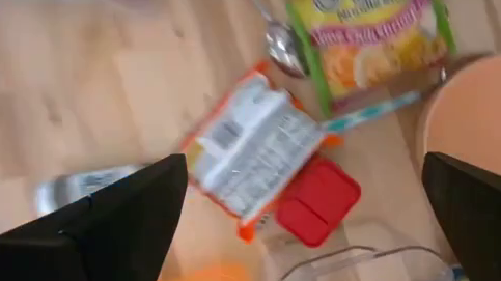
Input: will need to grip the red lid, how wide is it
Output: Close to 6.5cm.
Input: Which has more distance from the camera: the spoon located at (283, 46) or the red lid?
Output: The spoon is the more distant one.
